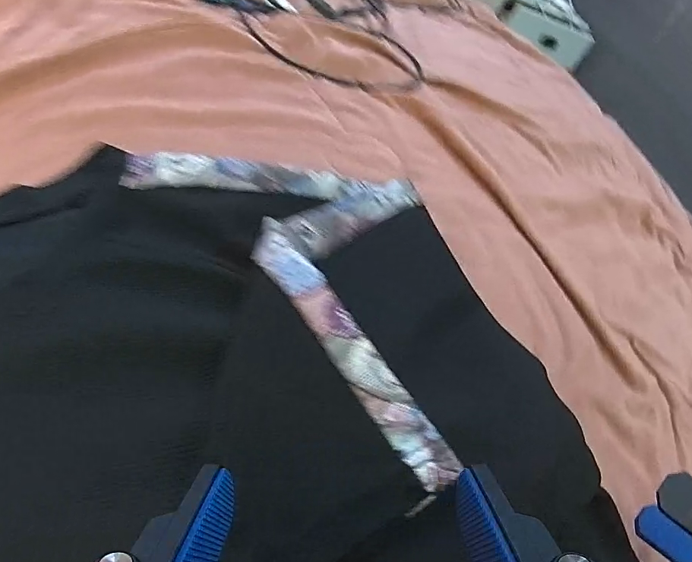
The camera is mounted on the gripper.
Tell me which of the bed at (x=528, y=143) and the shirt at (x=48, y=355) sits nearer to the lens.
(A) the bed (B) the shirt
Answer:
B
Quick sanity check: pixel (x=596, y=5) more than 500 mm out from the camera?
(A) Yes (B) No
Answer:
A
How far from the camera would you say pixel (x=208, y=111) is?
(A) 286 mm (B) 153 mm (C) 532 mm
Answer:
A
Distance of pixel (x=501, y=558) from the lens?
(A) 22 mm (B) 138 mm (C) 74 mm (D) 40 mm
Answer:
C
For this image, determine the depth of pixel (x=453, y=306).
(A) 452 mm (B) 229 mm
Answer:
B
